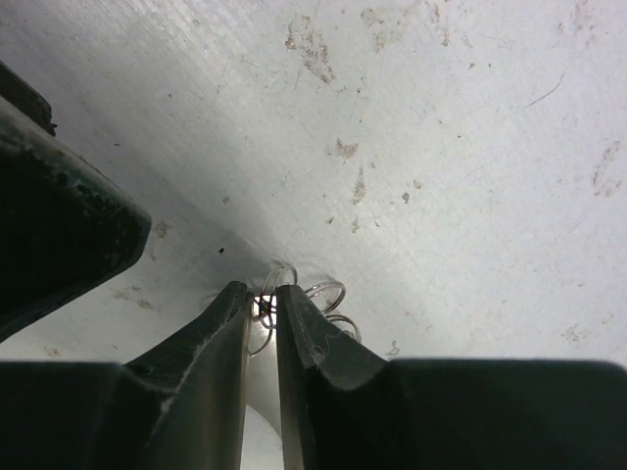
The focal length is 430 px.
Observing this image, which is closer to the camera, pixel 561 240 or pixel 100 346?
pixel 100 346

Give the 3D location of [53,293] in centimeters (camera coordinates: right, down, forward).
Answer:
(-4.1, 0.9, 6.3)

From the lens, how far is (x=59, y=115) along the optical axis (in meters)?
0.11

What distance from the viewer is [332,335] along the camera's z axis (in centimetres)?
9.2

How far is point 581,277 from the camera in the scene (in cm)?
22.3

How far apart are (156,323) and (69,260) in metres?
0.09

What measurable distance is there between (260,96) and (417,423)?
0.12 meters

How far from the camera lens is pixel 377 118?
0.15 metres

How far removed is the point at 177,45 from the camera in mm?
118

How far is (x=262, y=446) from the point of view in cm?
18.7

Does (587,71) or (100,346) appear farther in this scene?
(587,71)

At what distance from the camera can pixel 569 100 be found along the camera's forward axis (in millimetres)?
179

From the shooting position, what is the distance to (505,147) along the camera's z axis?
17.6cm

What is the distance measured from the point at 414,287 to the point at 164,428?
151mm

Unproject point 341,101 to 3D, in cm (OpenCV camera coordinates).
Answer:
(0.9, -4.5, 14.3)

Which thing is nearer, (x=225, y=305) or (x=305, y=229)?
(x=225, y=305)

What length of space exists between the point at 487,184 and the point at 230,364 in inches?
5.30
